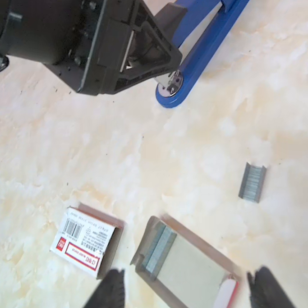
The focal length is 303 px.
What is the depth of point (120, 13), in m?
0.183
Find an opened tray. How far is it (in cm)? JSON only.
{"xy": [190, 274], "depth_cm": 21.5}
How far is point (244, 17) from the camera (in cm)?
29.0
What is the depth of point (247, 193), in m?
0.219
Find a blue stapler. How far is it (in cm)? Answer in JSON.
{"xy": [215, 9], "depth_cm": 27.6}
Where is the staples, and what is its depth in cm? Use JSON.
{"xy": [253, 182], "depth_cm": 22.0}
